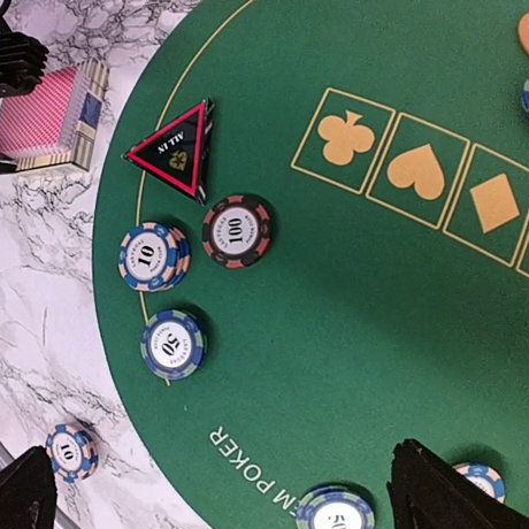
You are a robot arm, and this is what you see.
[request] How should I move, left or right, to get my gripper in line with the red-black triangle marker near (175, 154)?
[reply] left
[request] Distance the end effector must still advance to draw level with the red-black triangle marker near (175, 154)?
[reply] 178 mm
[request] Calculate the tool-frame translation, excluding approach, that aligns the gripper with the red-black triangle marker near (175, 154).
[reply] 28 mm left; 51 mm up
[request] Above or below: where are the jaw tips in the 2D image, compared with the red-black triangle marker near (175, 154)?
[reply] below
